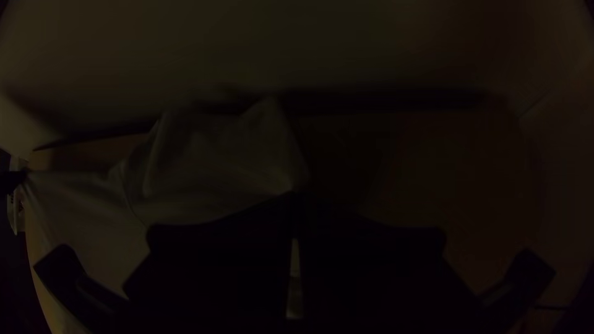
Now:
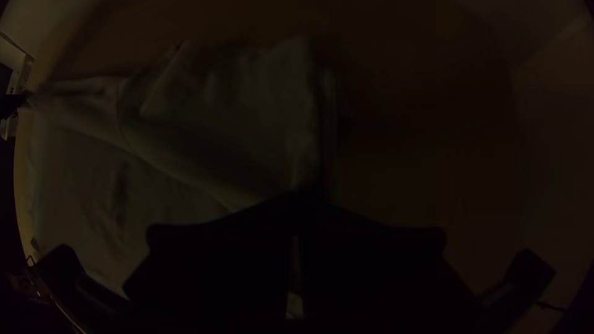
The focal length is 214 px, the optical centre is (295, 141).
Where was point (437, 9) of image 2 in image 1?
[460, 148]
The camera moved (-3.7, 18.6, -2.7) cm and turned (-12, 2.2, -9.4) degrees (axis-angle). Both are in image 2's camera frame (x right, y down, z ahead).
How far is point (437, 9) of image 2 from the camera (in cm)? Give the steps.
In image 1: (460, 148)
Lens distortion: too large to triangulate
Depth by eye ~ 20.9 cm
